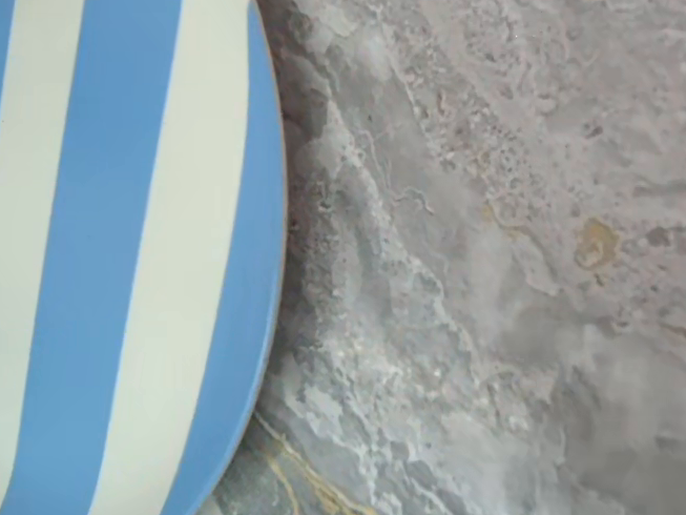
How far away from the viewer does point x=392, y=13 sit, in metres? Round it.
About 0.14 m.
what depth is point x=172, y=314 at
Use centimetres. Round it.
About 18 cm.
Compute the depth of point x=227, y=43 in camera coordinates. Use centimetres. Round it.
About 16 cm.
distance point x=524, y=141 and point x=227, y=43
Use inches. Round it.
About 3 in.
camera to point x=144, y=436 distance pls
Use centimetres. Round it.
About 19 cm.
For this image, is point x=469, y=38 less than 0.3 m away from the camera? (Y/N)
Y.
